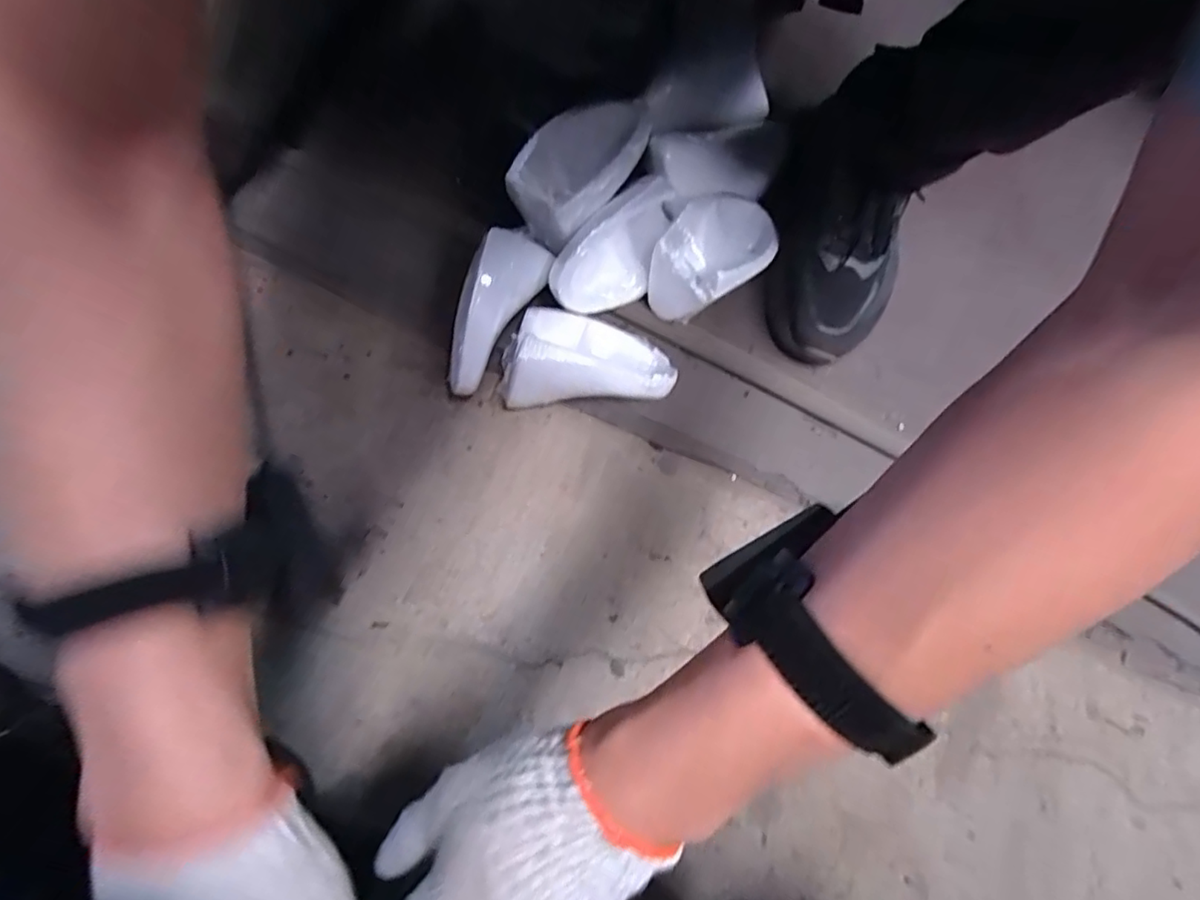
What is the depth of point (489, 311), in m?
0.494
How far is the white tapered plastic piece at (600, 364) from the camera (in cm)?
53.4
